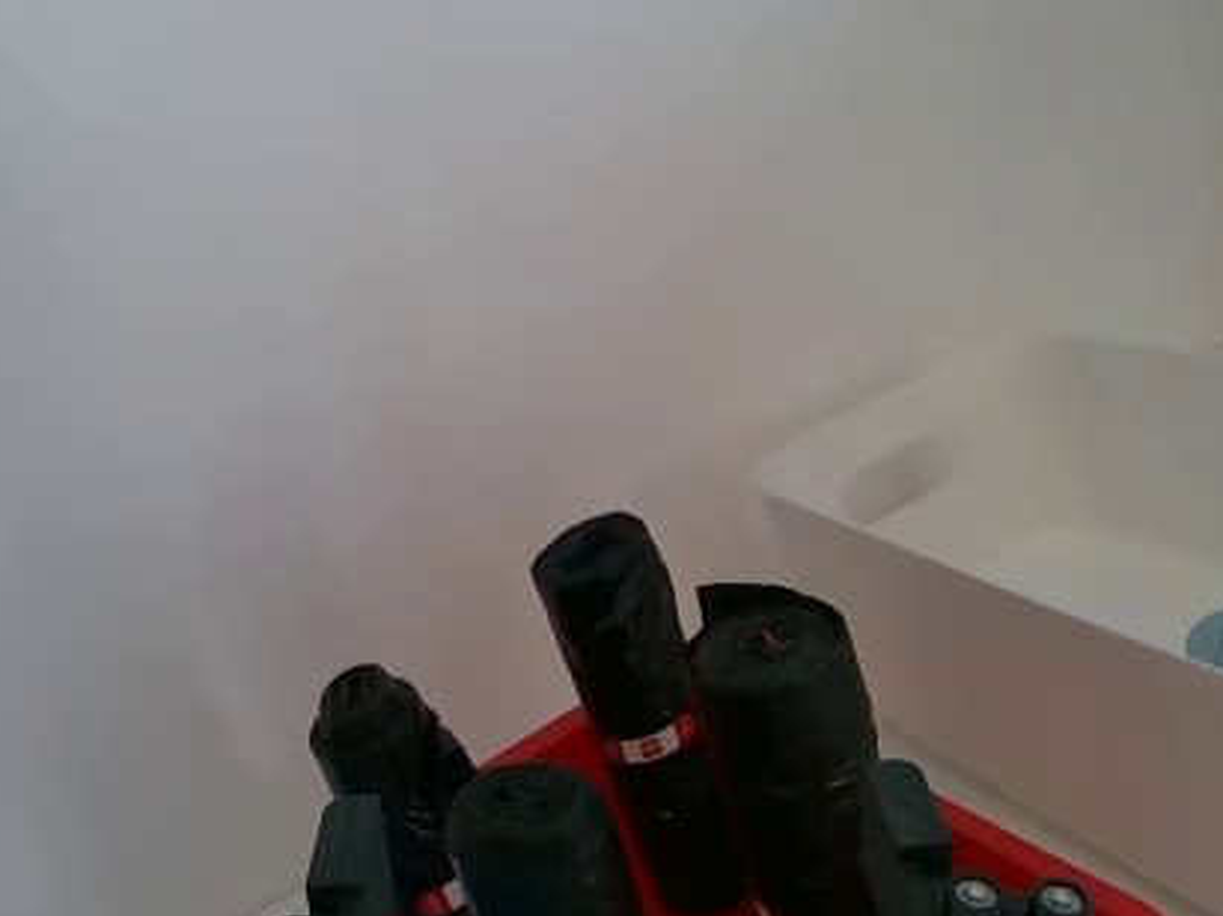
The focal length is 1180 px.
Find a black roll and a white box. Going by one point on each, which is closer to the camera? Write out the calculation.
Black roll: at (602, 581), depth ≈ 39.4 cm
White box: at (1025, 524), depth ≈ 61.7 cm
Depths: 39.4 < 61.7
Closer: black roll
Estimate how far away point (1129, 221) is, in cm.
72.3
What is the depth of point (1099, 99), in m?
0.693
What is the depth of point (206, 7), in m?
0.461
